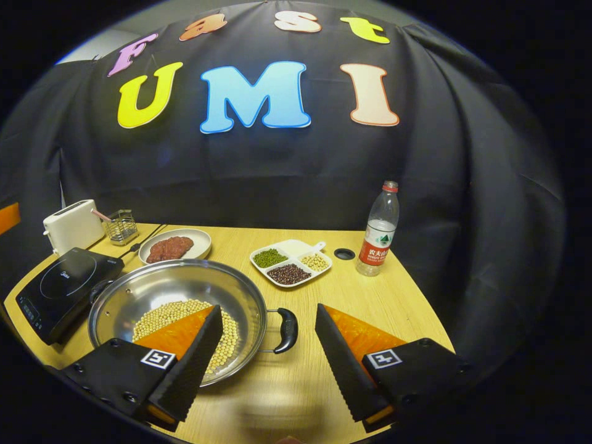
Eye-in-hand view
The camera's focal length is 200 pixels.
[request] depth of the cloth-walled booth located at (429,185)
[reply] approx. 60.5 centimeters
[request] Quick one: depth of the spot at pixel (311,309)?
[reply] approx. 32.4 centimeters
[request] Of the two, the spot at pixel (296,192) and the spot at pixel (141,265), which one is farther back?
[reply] the spot at pixel (296,192)
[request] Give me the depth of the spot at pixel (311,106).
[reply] approx. 52.3 centimeters
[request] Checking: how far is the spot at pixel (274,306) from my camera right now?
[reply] approx. 32.9 centimeters
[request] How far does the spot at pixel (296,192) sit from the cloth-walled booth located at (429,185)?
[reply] approx. 50.4 centimeters
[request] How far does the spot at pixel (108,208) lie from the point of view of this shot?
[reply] approx. 58.2 centimeters
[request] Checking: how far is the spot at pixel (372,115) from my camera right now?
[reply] approx. 52.5 centimeters
